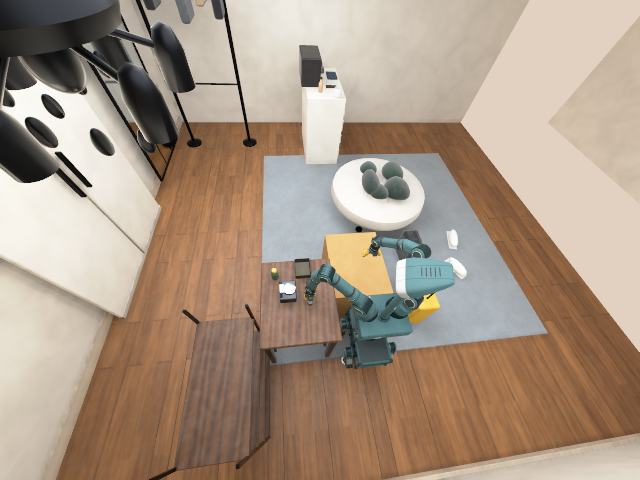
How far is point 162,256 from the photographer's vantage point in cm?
297.2

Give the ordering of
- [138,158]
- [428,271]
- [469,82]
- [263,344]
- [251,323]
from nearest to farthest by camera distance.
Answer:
[428,271]
[251,323]
[263,344]
[138,158]
[469,82]

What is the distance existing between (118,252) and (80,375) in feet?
3.659

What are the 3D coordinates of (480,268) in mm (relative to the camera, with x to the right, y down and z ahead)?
(2060, 366, 3152)

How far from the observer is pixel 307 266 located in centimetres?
212.3

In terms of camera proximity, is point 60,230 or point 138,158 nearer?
point 60,230

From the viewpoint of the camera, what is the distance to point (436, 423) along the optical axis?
2.215 metres

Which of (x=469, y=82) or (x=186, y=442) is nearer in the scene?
(x=186, y=442)

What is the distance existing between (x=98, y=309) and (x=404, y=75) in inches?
214.88

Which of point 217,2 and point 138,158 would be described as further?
point 138,158

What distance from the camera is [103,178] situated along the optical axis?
236.0cm

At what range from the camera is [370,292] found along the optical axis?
224.4 cm

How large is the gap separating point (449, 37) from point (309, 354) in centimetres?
512.0

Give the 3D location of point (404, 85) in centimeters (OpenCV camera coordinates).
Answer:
(153.8, -281.1, 447.0)

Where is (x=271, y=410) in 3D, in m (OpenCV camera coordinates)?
(-0.432, 1.518, 2.187)

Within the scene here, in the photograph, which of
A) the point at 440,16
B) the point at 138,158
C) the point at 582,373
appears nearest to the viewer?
the point at 582,373

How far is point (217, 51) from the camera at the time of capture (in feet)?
12.279

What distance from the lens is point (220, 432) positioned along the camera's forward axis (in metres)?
1.250

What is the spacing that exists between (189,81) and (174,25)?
12.533 ft

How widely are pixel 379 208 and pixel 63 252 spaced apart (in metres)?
2.920

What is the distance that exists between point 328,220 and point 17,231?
2.784 metres

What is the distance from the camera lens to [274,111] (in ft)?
15.052

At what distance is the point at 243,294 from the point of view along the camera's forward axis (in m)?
2.772
